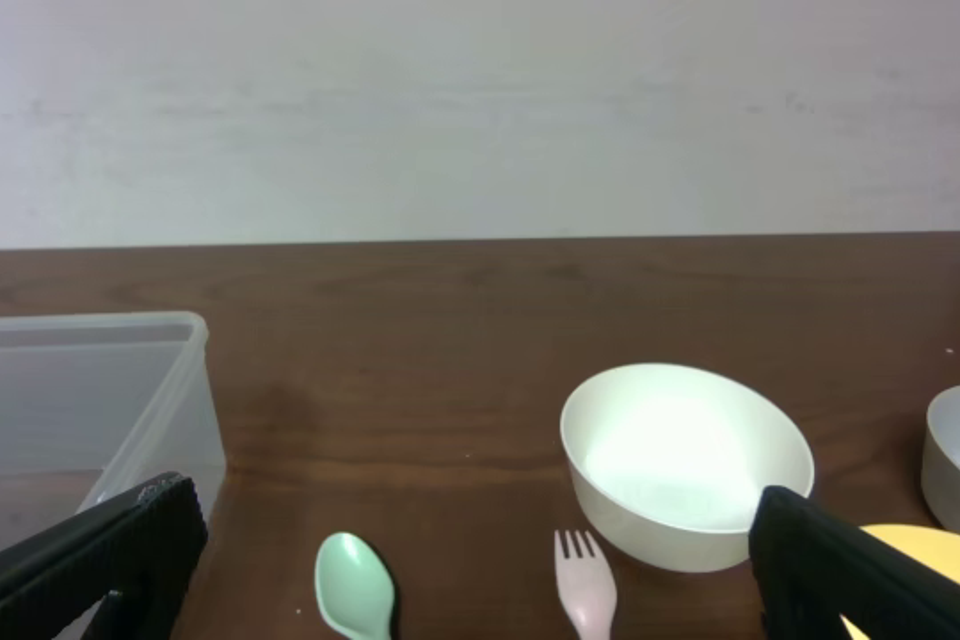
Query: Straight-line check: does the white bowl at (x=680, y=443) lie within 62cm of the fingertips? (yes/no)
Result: Yes
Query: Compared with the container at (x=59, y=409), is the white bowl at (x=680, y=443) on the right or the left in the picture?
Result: Right
